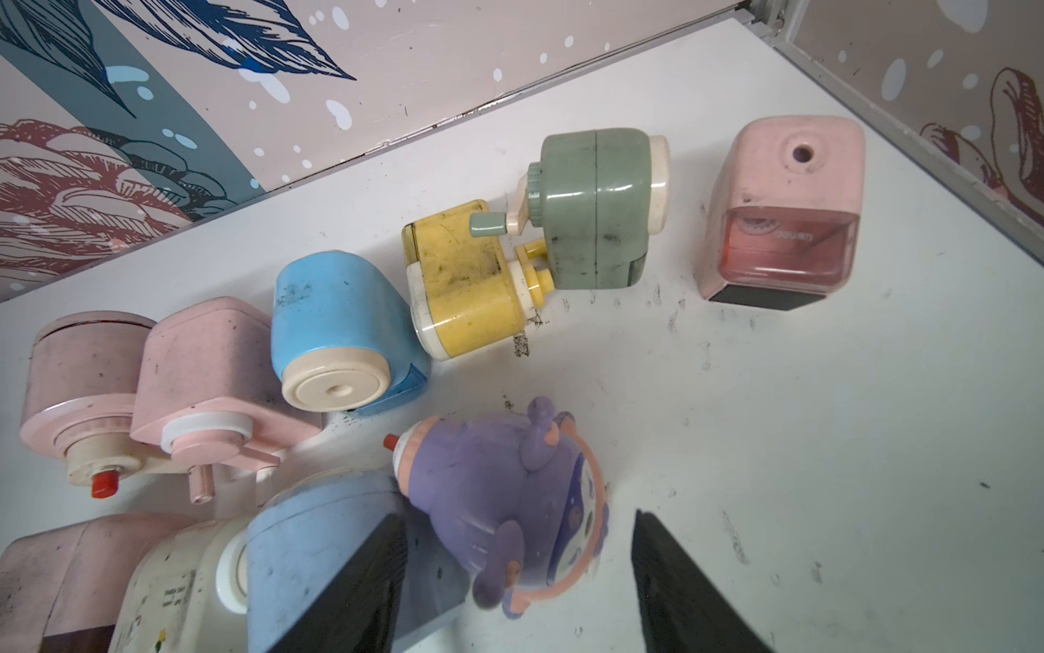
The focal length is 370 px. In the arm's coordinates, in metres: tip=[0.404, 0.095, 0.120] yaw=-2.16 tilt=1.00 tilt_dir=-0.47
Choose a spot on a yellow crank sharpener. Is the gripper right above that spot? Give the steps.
Yellow crank sharpener: pixel (476, 293)
Spot straight below the gripper: (537, 536)
Offset right in the picture ≈ -0.037 m
Offset up in the picture ≈ 0.113 m
Picture right, in the arm's axes = (cos(yaw), sin(yaw)) = (cos(-2.16), sin(-2.16)) = (-0.556, -0.831)
Picture up, in the arm's axes = (-sin(yaw), cos(yaw)) = (0.831, -0.556)
Move = offset right × picture right + offset up × picture up = -0.037 × (-0.556, -0.831) + 0.113 × (0.831, -0.556) = (0.114, -0.032) m
Goal = tip + move = (0.404, 0.095) + (0.114, -0.032) = (0.518, 0.063) m
Distance to move = √(0.114² + (-0.032)²) = 0.118 m
Lined up (within 0.02 m)? 0.118 ≥ 0.02, so no
